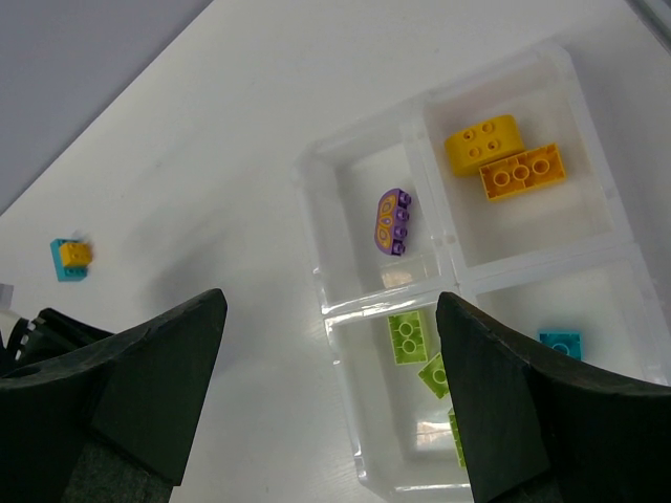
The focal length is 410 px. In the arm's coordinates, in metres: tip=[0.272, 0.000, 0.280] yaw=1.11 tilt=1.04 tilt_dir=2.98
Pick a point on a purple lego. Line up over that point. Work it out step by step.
Purple lego: pixel (392, 206)
Where the gripper would land: (467, 292)
Offset right in the picture: about -0.059 m
Offset up in the picture: about 0.079 m
Picture right, in the arm's axes = (cos(yaw), sin(yaw)) = (cos(1.11), sin(1.11)) = (0.445, 0.896)
Picture up, in the arm's axes = (-sin(yaw), cos(yaw)) = (-0.896, 0.445)
Move = offset right * picture right + offset up * picture up = -0.059 * (0.445, 0.896) + 0.079 * (-0.896, 0.445) = (-0.097, -0.018) m
Goal = tip + move = (0.272, 0.000) + (-0.097, -0.018) = (0.175, -0.018) m
Length of the move = sqrt((-0.097)^2 + (-0.018)^2) = 0.099 m
Lined up to begin with (within 0.02 m)? 0.099 >= 0.02, so no
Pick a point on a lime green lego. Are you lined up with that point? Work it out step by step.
Lime green lego: pixel (409, 330)
Where the gripper would land: (467, 292)
Offset right in the picture: about -0.052 m
Offset up in the picture: about -0.036 m
Picture right, in the arm's axes = (cos(yaw), sin(yaw)) = (cos(1.11), sin(1.11)) = (0.445, 0.896)
Picture up, in the arm's axes = (-sin(yaw), cos(yaw)) = (-0.896, 0.445)
Move = offset right * picture right + offset up * picture up = -0.052 * (0.445, 0.896) + (-0.036) * (-0.896, 0.445) = (0.009, -0.063) m
Goal = tip + move = (0.272, 0.000) + (0.009, -0.063) = (0.281, -0.063) m
Length of the move = sqrt(0.009^2 + (-0.063)^2) = 0.064 m
Lined up (within 0.02 m)? 0.064 >= 0.02, so no
